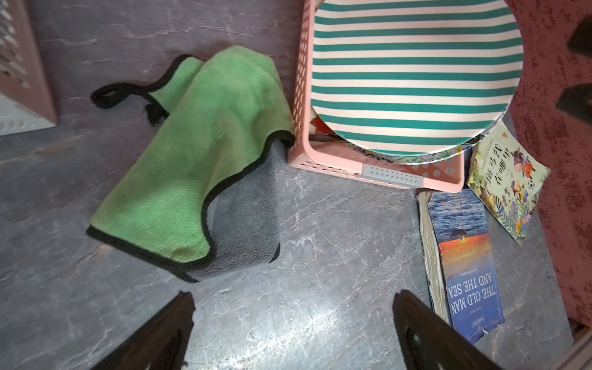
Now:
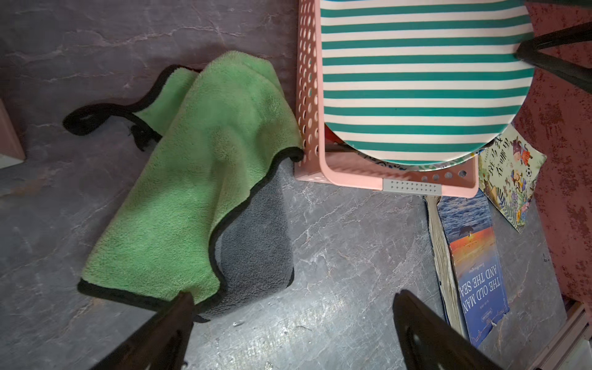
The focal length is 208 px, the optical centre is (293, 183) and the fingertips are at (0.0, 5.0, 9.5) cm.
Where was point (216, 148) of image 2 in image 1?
[216, 128]
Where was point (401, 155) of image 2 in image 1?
[387, 146]
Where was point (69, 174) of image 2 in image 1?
[91, 140]
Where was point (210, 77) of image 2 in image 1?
[215, 65]
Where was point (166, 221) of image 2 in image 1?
[168, 187]
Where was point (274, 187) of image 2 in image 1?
[267, 169]
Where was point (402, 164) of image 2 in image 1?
[388, 155]
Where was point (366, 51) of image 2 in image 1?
[359, 53]
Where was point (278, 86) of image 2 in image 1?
[278, 80]
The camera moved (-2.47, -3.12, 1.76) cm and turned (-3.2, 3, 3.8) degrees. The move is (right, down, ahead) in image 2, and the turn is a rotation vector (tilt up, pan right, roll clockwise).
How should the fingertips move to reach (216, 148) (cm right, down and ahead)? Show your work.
In image 1: (216, 128)
Lens distortion: small
Without the rotation = (216, 128) rotated by (3.2, -3, -3.8) degrees = (198, 120)
Shift in y = 120 - 148 = -28 px
Pixels from centre = 120 - 183 = -63 px
Depth = (focal length * move down - pixels from centre * move ahead) / shift = (208 * (-3.12) - (-63) * 1.76) / (-28) = (-648.96 - (-110.88)) / (-28) = -538.08 / (-28) = 19.2 cm
Right of the camera ~ -7.1 cm
Down from the camera ~ -3.0 cm
From the fingertips = (right, down, depth) - fingertips = (-7.1, -3.0, 19.2) - (0.0, 5.0, 9.5) = (-7.1, -8.0, 9.7) cm
Between the fingers? no
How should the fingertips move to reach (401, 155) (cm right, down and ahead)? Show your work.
In image 1: (387, 146)
Lens distortion: small
Without the rotation = (387, 146) rotated by (3.2, -3, -3.8) degrees = (372, 129)
Shift in x = 372 - 401 = -29 px
Pixels from centre = 372 - 293 = 79 px
Depth = (focal length * move right - pixels from centre * move ahead) / shift = (208 * (-2.47) - 79 * 1.76) / (-29) = (-513.76 - 139.04) / (-29) = -652.8 / (-29) = 22.5 cm
Right of the camera ~ 11.7 cm
Down from the camera ~ -2.8 cm
From the fingertips = (right, down, depth) - fingertips = (11.7, -2.8, 22.5) - (0.0, 5.0, 9.5) = (11.7, -7.8, 13.0) cm
Between the fingers? no
